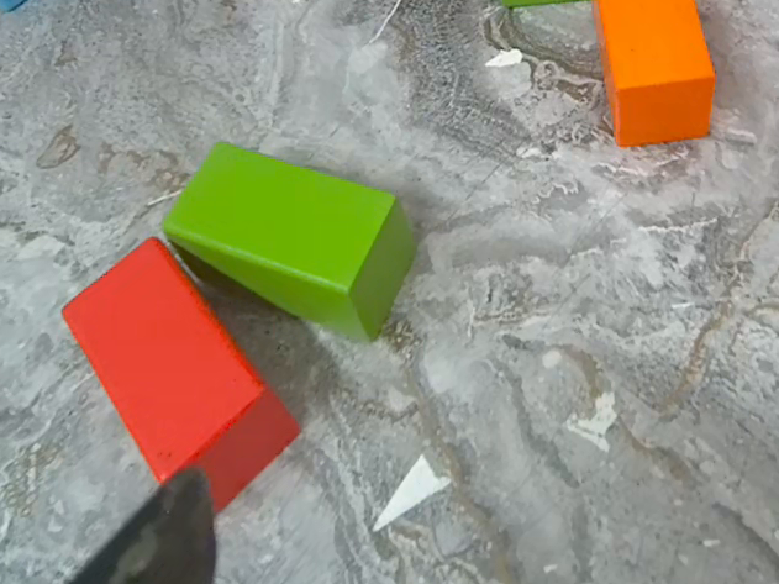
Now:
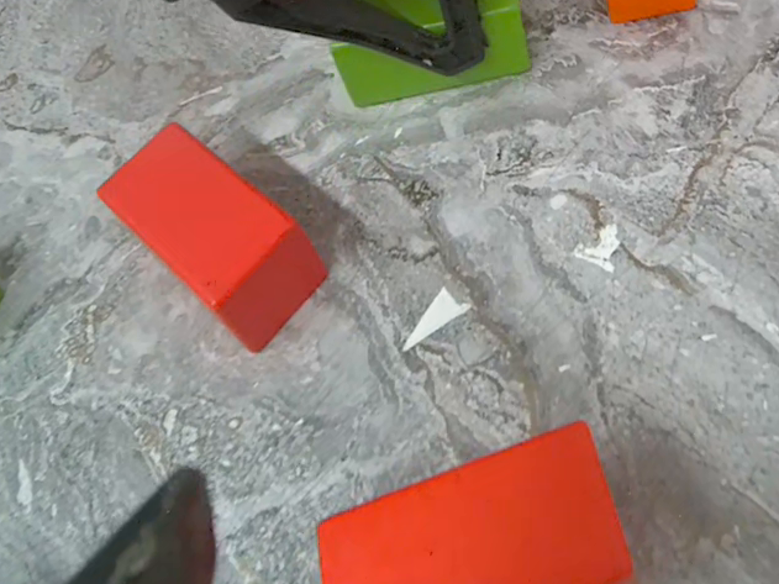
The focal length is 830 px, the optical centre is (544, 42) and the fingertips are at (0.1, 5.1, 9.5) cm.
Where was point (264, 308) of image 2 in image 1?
[225, 464]
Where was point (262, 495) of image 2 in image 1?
out of view
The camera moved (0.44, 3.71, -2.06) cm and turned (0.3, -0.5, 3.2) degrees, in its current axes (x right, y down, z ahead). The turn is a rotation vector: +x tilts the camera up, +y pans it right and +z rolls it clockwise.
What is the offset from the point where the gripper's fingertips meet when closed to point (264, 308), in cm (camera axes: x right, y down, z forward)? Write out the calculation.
In image 1: (225, 464)
Lens distortion: small
With the camera's turn undone = (225, 464) rotated by (-0.3, 0.5, -3.2) degrees = (257, 485)
Shift in y = 485 - 308 = 177 px
Pixels from centre = 485 - 42 = 443 px
Depth = (focal length * move down - pixels from centre * move ahead) / shift = (830 * 3.71 - 443 * (-2.06)) / 177 = (3079.3 - (-912.58)) / 177 = 3991.88 / 177 = 22.6 cm
Right of the camera: about -7.6 cm
Down from the camera: about 6.7 cm
Offset = (right, down, depth) - fingertips = (-7.6, 6.7, 22.6) - (0.1, 5.1, 9.5) = (-7.7, 1.6, 13.1) cm
Would closing now pinch that exact spot? no
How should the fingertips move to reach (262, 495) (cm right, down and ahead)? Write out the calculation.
In image 1: out of view, so can't triangulate
Depth: about 20.4 cm
Right of the camera: about -6.9 cm
Down from the camera: about 10.4 cm
Offset = (right, down, depth) - fingertips = (-6.9, 10.4, 20.4) - (0.1, 5.1, 9.5) = (-7.0, 5.3, 10.9) cm
Would closing now pinch that exact spot? no
